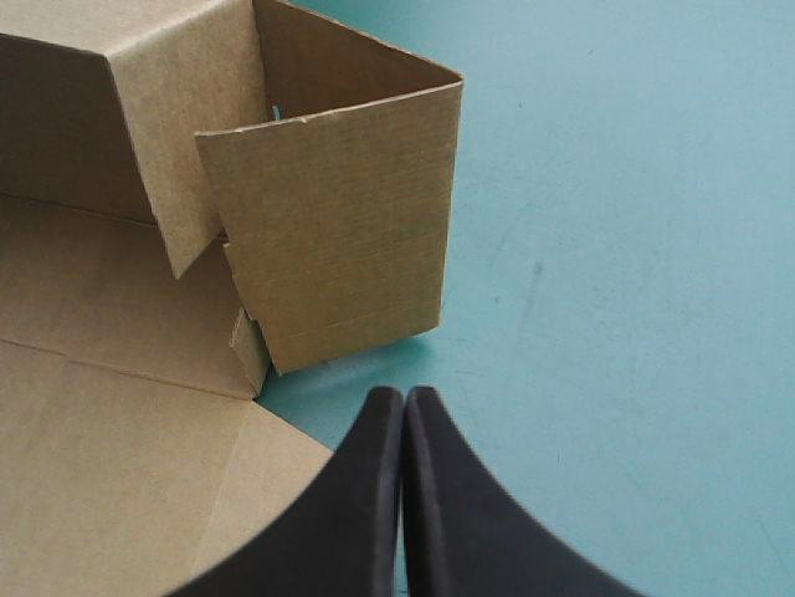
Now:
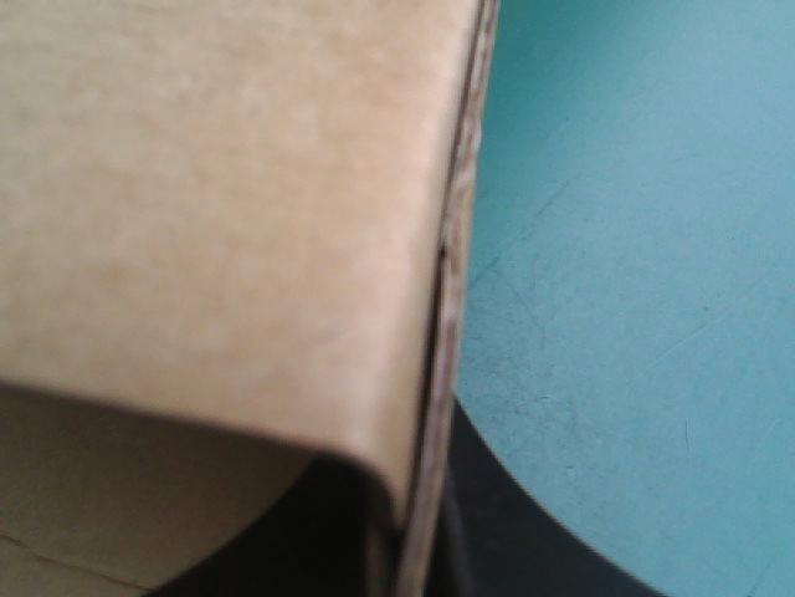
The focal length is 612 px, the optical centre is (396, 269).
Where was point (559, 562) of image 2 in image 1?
on the gripper
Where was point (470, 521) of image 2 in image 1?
on the gripper
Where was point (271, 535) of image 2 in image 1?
on the gripper
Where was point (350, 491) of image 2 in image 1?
on the gripper
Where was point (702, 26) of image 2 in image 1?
[376, 23]
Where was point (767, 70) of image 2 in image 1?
[418, 40]
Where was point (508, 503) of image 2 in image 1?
on the gripper
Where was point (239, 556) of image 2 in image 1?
on the gripper
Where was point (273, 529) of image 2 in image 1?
on the gripper
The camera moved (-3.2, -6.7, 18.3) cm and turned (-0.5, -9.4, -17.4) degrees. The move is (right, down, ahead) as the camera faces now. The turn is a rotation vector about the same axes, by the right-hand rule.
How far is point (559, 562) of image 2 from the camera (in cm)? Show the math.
Same point in image 1: it moves with the camera, so can't triangulate
Depth by eye ≈ 6.6 cm
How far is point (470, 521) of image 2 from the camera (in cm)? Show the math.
Same point in image 1: it moves with the camera, so can't triangulate
Depth by eye ≈ 7.5 cm
